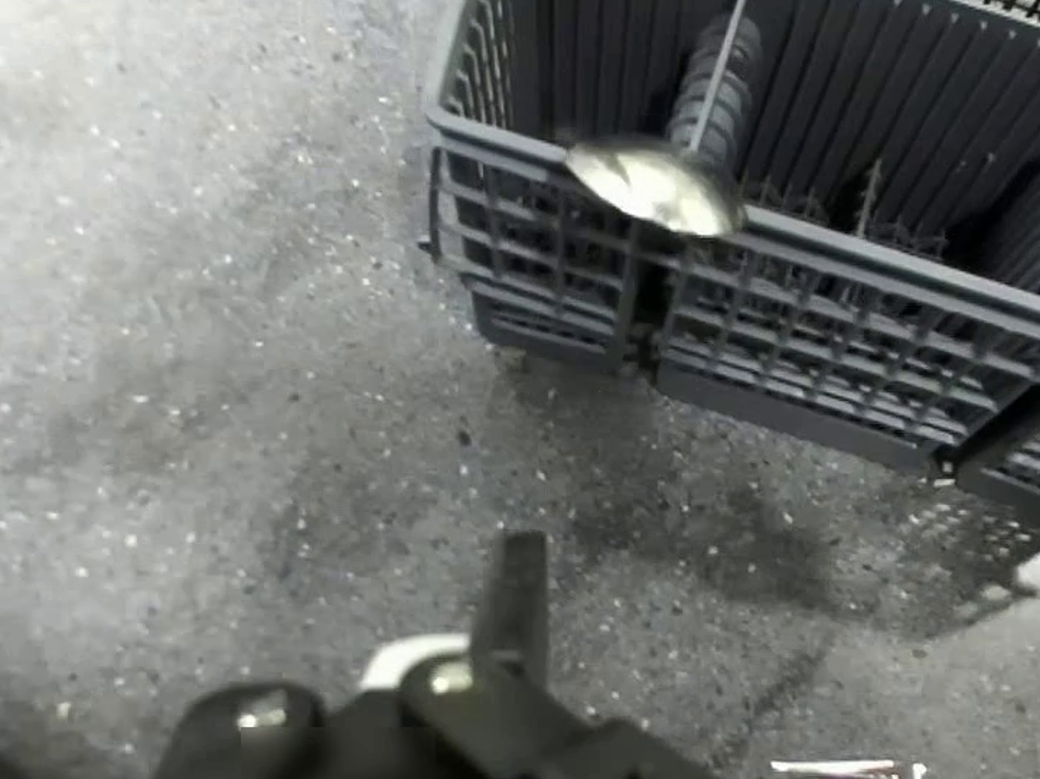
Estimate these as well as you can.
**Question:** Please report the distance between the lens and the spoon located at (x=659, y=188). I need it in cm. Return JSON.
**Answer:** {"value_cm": 20.0}

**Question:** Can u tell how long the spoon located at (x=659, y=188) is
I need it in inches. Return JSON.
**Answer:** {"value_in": 1.4}

